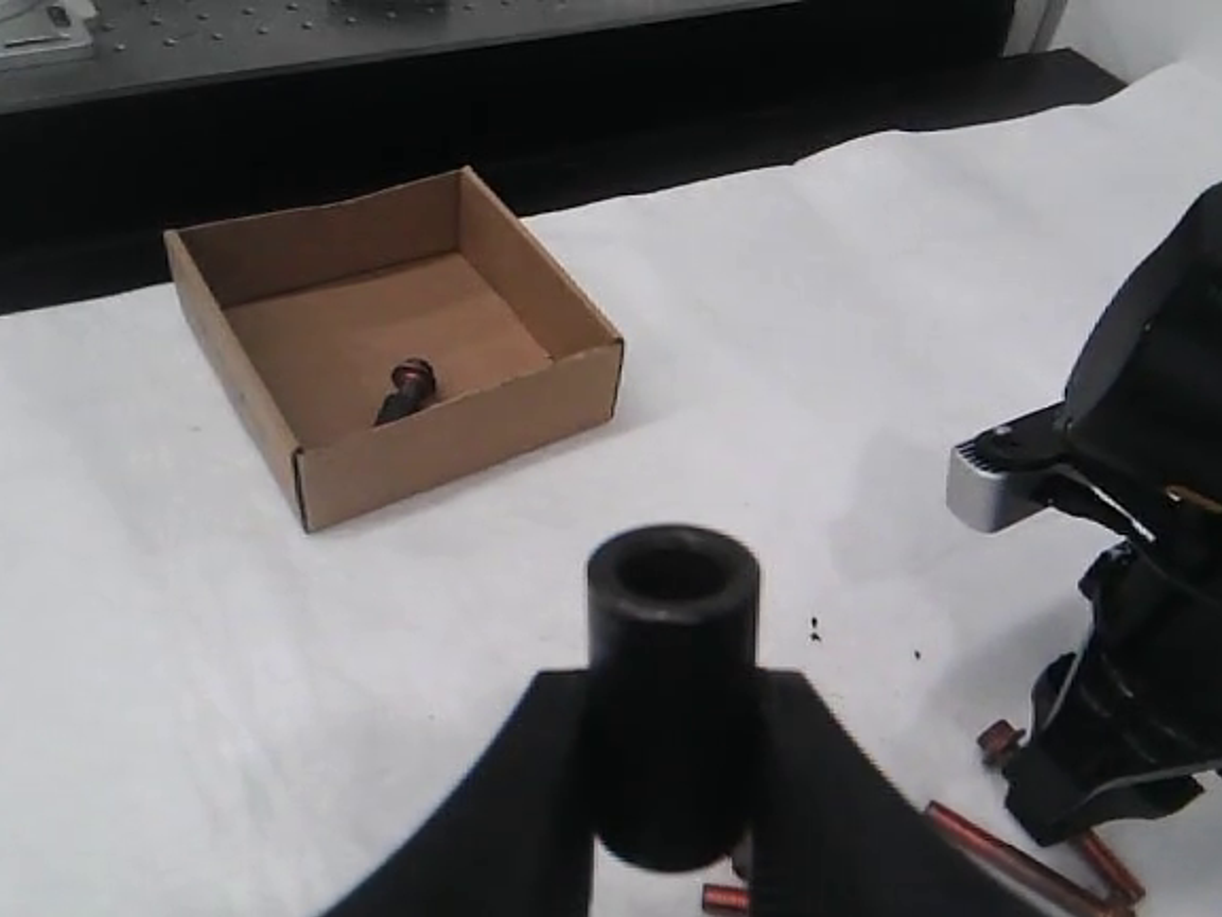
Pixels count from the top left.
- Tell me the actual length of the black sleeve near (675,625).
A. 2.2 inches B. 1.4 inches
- B
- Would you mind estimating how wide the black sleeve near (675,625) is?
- 0.7 inches
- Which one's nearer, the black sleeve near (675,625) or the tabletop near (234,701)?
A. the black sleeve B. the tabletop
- A
